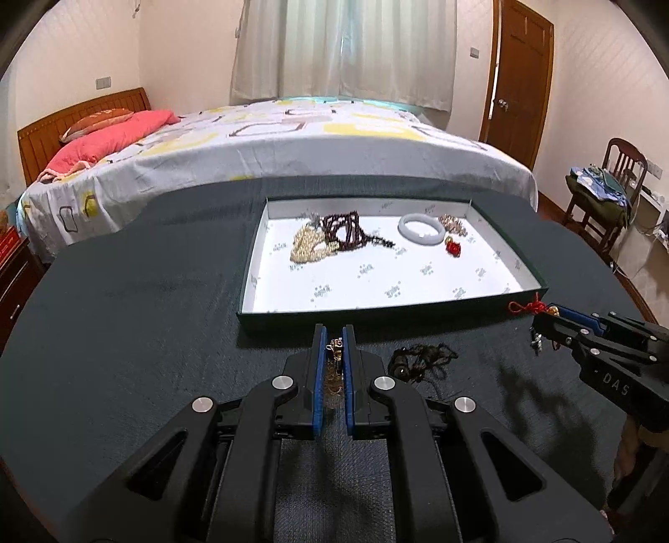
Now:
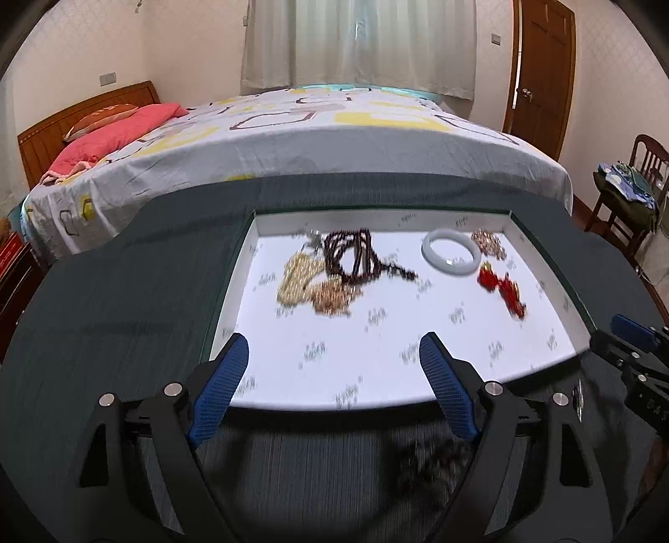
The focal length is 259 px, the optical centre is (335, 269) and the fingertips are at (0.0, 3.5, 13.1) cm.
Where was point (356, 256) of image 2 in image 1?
[347, 231]
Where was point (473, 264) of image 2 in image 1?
[439, 238]
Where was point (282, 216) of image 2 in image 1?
[289, 203]
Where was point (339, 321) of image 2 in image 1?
[338, 272]
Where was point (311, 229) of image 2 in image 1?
[311, 212]
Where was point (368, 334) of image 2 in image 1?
[360, 280]
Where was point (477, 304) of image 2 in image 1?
[442, 264]
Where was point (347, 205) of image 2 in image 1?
[339, 195]
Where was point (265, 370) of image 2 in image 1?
[285, 304]
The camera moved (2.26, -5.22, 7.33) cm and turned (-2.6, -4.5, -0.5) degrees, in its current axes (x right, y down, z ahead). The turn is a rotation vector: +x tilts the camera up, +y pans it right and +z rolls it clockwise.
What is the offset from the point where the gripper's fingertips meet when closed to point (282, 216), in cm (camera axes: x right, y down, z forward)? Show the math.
In image 1: (289, 203)
Lens distortion: small
With the camera's turn undone = (289, 203) rotated by (2.6, 4.5, 0.5) degrees = (310, 191)
Parallax in x = 310 - 282 = 28 px
Pixels from centre = 310 - 335 = -25 px
Depth = (focal length * move right - pixels from centre * move ahead) / parallax = (259 * 2.26 - (-25) * 7.33) / 28 = (585.34 - (-183.25)) / 28 = 768.59 / 28 = 27.4 cm
Right of the camera ~ -5.7 cm
Down from the camera ~ -5.8 cm
Offset = (right, down, depth) - fingertips = (-5.7, -5.8, 27.4) - (0.0, 3.5, 13.1) = (-5.7, -9.3, 14.3) cm
Between the fingers? no
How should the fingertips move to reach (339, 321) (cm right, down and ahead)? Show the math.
In image 1: (338, 272)
Lens distortion: small
With the camera's turn undone = (338, 272) rotated by (2.6, 4.5, 0.5) degrees = (358, 260)
Parallax in y = 260 - 321 = -61 px
Pixels from centre = 260 - 269 = -9 px
Depth = (focal length * move down - pixels from centre * move ahead) / parallax = (259 * (-5.22) - (-9) * 7.33) / (-61) = (-1351.98 - (-65.97)) / (-61) = -1286.01 / (-61) = 21.1 cm
Right of the camera = (x - centre x) * depth / focal length = (339 - 335) * 21.1 / 259 = 0.3 cm
Down from the camera = (y - centre y) * depth / focal length = (321 - 269) * 21.1 / 259 = 4.2 cm
Offset = (right, down, depth) - fingertips = (0.3, 4.2, 21.1) - (0.0, 3.5, 13.1) = (0.3, 0.7, 8.0) cm
Between the fingers? no
